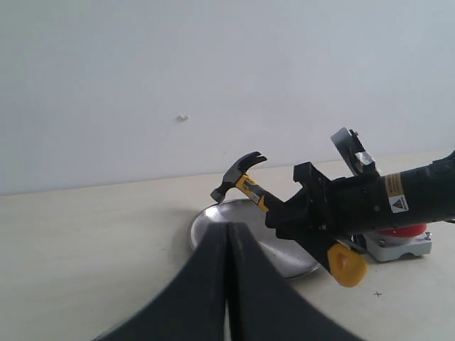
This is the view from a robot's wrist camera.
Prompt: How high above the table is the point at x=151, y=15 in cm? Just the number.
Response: 31.0

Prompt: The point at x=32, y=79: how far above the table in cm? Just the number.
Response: 20.5

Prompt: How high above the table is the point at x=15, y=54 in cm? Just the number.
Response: 24.5

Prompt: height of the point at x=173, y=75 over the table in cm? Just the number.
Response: 20.8

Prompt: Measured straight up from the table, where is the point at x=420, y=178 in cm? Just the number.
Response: 18.3

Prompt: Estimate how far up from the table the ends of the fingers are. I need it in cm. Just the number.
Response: 22.5

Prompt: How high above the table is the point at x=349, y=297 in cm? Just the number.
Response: 0.0

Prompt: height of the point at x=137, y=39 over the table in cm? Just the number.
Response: 26.9

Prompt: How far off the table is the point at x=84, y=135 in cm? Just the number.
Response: 10.1

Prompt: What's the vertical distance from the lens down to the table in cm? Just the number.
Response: 29.7

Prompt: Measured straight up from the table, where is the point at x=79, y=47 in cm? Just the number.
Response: 25.6

